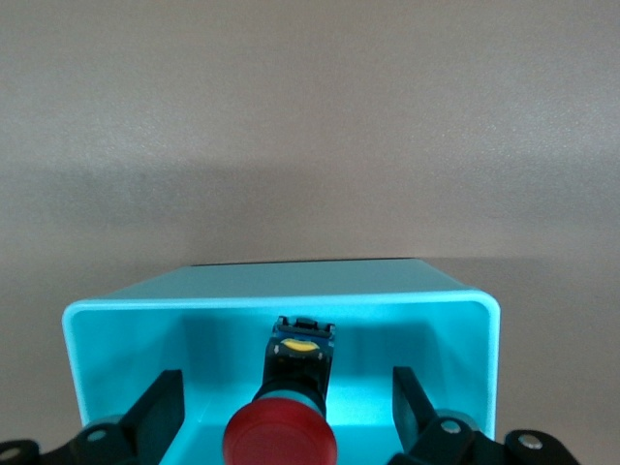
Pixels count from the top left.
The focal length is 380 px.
> Check whether the distance from the camera to the red button located at x=281, y=441 is below 8 cm. Write 1 for yes and 0 for no.
0
> How far is the cyan tray located at x=465, y=320 from where the picture was taken?
13.7 cm
> In terms of distance from the camera, does point x=530, y=37 exceed point x=105, y=201? Write 1 for yes and 0 for no.
0
> Does point x=311, y=123 sit beyond the 10 cm mark from the camera? Write 1 for yes and 0 for no.
1
